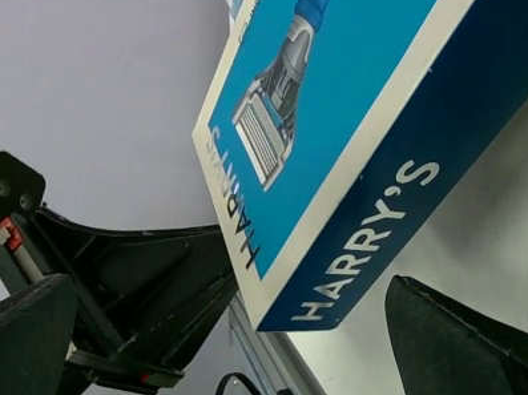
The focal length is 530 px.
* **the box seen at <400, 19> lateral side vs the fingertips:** Right
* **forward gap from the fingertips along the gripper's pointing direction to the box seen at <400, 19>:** 1.2 in
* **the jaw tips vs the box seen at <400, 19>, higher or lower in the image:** Lower
